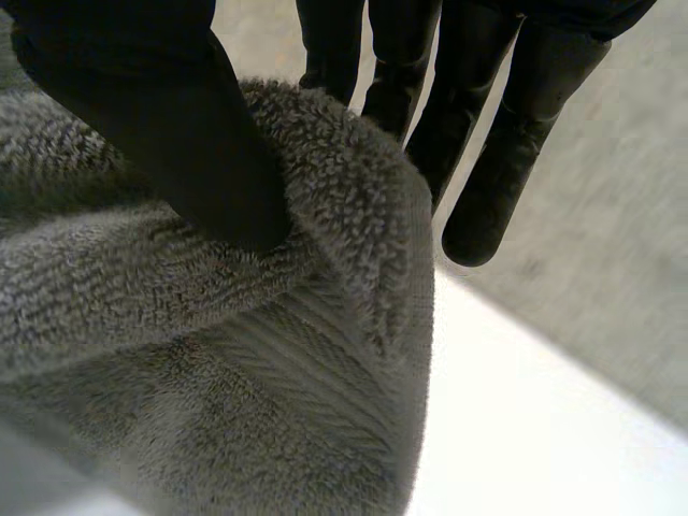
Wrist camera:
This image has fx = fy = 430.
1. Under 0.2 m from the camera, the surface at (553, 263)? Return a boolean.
False
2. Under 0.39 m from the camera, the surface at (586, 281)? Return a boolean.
False
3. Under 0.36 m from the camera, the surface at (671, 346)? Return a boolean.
False
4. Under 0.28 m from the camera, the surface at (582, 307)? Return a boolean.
False
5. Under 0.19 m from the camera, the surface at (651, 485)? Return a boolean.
False
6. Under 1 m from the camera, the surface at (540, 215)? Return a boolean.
True
